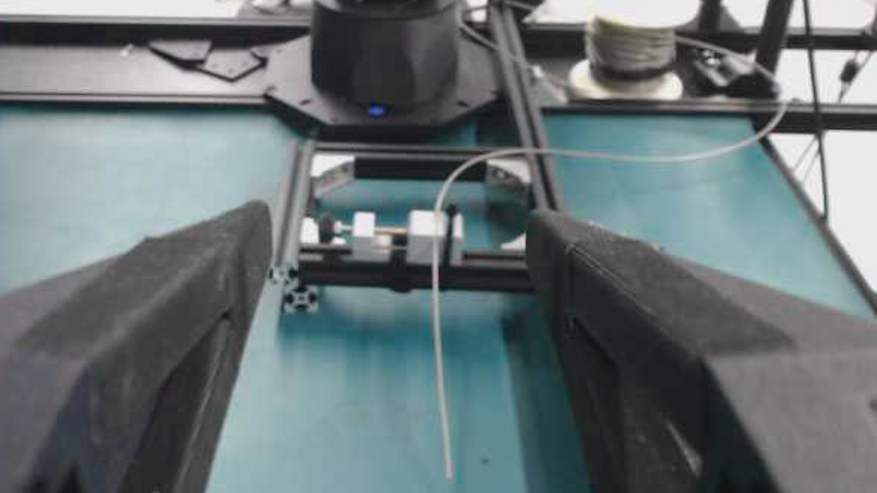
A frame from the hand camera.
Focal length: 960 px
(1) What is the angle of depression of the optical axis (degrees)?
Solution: 35 deg
